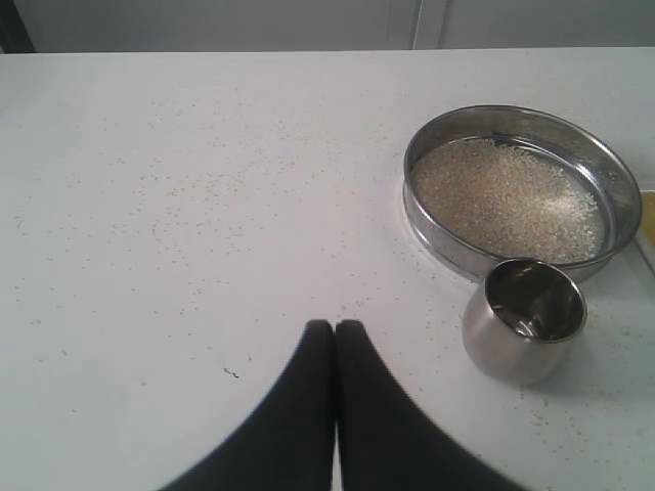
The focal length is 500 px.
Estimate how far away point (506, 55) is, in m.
0.673
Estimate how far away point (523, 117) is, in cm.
53.5
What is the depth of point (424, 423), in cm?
7.5
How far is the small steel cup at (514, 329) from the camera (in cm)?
35.6
